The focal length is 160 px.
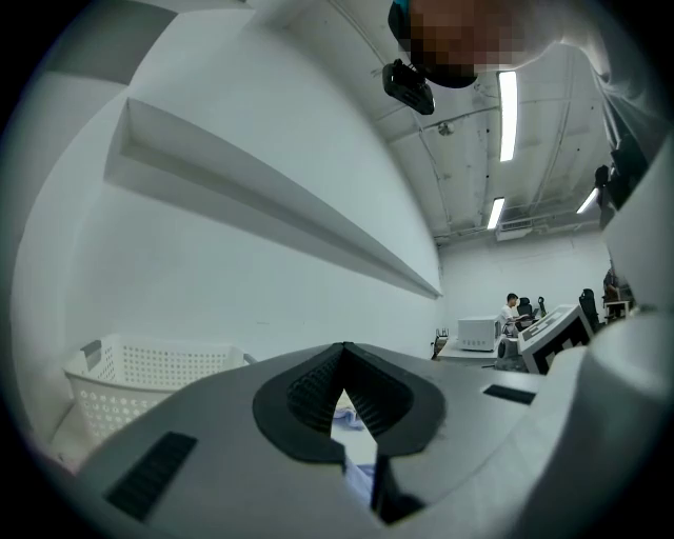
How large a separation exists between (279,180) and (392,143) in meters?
1.936

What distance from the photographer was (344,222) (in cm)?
69.9

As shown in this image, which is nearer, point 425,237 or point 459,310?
point 425,237

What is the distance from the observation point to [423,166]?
1.994m

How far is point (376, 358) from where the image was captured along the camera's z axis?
0.078 meters

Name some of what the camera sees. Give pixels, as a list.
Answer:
- basket (147, 373)

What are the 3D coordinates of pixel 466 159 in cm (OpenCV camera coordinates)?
(200.3, -170.4, 183.0)

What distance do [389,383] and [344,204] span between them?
681mm

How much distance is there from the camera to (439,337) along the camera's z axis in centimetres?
330.6

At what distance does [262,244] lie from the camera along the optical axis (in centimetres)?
51.6

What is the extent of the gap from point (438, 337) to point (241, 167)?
4.443 metres

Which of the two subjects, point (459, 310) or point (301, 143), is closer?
point (301, 143)

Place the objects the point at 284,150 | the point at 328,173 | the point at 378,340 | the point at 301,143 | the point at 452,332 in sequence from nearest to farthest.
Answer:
the point at 284,150 → the point at 301,143 → the point at 328,173 → the point at 378,340 → the point at 452,332

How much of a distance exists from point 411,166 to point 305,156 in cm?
222.4

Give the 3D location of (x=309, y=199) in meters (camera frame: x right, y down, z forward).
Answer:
(-0.110, -0.243, 0.543)

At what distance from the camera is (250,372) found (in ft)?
0.199

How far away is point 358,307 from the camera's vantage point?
910 millimetres

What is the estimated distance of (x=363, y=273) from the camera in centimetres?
101.5
